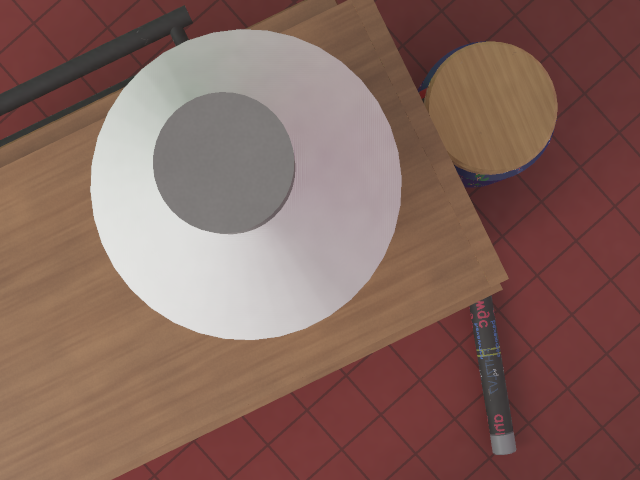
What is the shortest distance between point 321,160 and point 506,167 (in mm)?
417

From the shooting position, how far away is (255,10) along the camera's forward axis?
0.77 metres

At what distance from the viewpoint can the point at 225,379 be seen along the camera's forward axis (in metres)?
0.55

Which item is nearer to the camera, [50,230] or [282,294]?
[282,294]

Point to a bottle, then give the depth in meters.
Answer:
[245, 183], 0.235 meters

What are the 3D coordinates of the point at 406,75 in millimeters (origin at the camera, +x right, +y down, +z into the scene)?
(43, -81, 546)

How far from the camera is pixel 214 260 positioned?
27.1 centimetres

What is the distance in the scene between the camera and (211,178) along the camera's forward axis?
235 millimetres

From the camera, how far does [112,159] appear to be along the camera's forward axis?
29.7cm

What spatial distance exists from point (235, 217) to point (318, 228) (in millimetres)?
45

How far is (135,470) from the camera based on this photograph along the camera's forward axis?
767mm

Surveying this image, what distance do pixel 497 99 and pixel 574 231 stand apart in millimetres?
144

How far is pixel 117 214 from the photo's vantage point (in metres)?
0.29

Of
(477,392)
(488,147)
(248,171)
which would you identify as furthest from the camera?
(477,392)

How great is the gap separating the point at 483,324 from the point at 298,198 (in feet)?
1.67

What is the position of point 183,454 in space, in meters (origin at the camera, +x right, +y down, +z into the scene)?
(-0.095, 0.149, 0.767)

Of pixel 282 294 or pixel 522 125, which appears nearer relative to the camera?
pixel 282 294

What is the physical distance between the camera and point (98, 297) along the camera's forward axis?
1.788 ft
